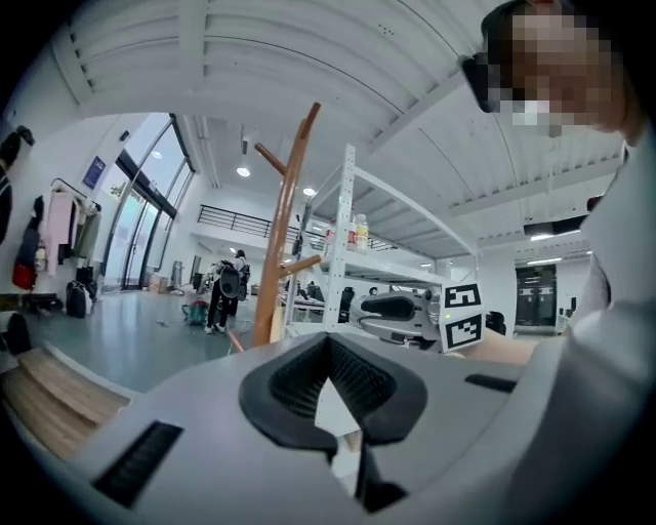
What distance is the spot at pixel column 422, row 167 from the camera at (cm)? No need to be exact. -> 169 cm
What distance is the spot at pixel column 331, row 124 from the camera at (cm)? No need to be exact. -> 136 cm
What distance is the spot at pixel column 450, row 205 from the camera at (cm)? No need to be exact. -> 233 cm
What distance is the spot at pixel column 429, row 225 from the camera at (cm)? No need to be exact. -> 108 cm
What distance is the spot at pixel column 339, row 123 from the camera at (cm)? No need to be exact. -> 133 cm
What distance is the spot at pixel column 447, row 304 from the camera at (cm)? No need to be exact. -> 18 cm
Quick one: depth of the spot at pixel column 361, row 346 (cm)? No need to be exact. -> 9 cm
